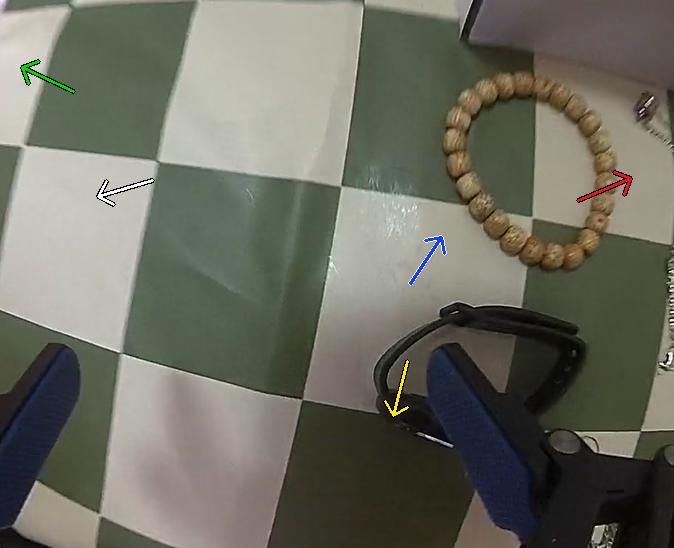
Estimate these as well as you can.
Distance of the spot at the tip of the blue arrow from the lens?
The distance from the camera to the spot at the tip of the blue arrow comes out to 16.1cm.
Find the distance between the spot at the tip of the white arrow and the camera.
From where the picture was taken, the spot at the tip of the white arrow is about 16.4cm away.
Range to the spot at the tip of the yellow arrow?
In camera coordinates, the spot at the tip of the yellow arrow has a depth of 14.7cm.
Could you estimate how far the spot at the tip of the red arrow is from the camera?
The camera is separated from the spot at the tip of the red arrow by 15.8cm.
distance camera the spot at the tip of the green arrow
The depth of the spot at the tip of the green arrow is 16.8cm.
